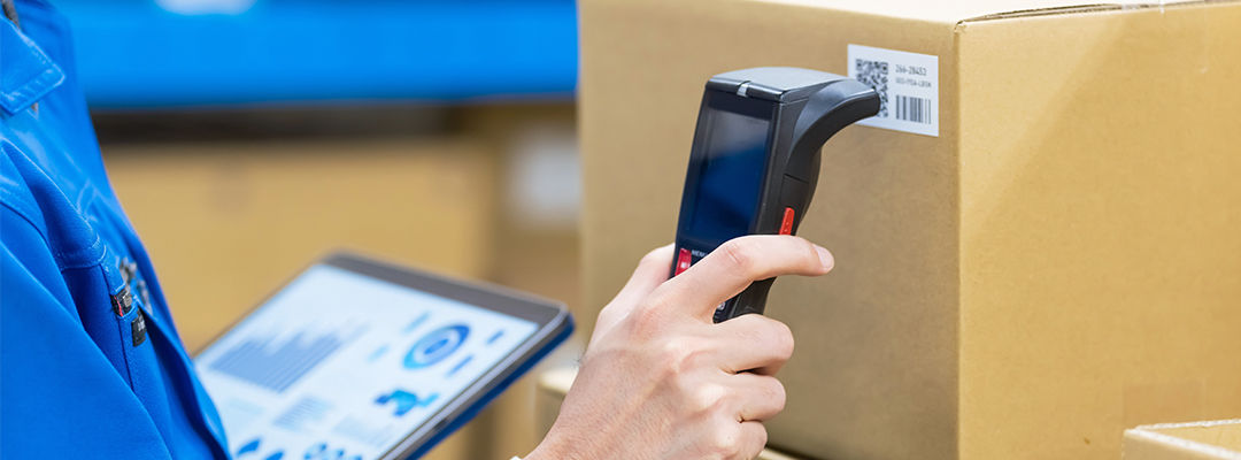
The white label at (900,87) sits 94.5 cm from the camera.
Width-wise, the white label at (900,87) comes in at 6.0 cm.
The estimated width of the handheld barcode scanner at (760,159) is 6.3 cm.
